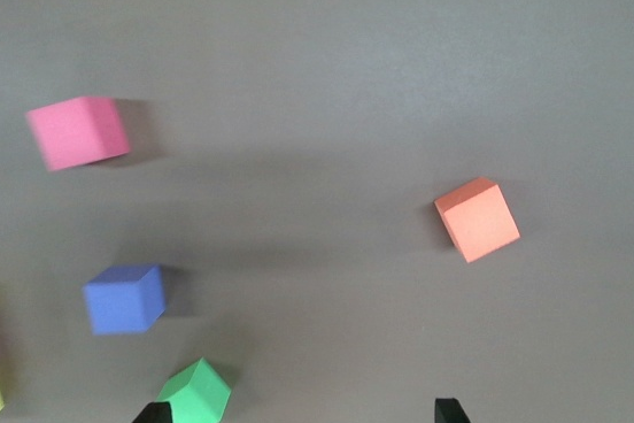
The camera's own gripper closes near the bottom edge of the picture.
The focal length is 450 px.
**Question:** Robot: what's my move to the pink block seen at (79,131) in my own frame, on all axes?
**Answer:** Left 235 mm / up 139 mm / forward 288 mm

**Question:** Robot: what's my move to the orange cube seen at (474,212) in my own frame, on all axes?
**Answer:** Right 157 mm / up 60 mm / forward 294 mm

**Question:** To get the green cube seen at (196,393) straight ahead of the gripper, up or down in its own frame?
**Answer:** Down

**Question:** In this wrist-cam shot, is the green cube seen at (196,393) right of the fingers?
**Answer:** No

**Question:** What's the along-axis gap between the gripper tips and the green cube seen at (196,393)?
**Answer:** 340 mm

